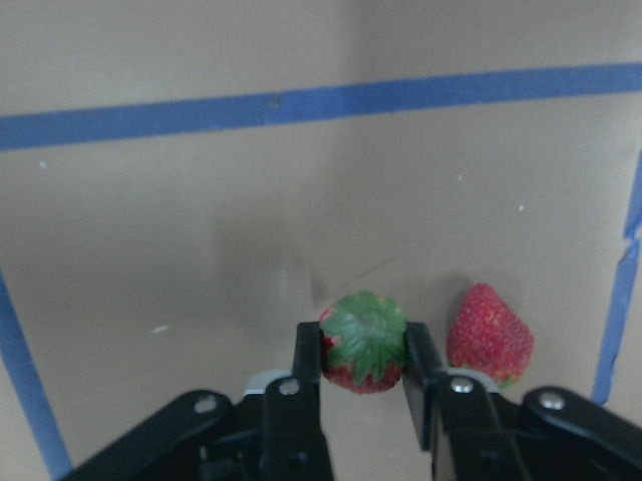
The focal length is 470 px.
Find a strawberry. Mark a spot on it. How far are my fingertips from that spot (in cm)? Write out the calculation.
Where the fingertips would meet: pixel (362, 352), depth: about 15.9 cm
Strawberry: pixel (364, 326), depth: about 14.7 cm
Ahead = object depth - fingertip depth = 14.7 - 15.9 = -1.2 cm
Right of the fingertips: about 0.0 cm
Down from the fingertips: about -1.1 cm
Distance = sqrt(ahead^2 + right^2 + down^2) = sqrt((-1.2)^2 + 0.0^2 + (-1.1)^2) = 1.6 cm
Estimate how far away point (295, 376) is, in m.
0.121
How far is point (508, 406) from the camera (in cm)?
11.3
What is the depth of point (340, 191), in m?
0.162
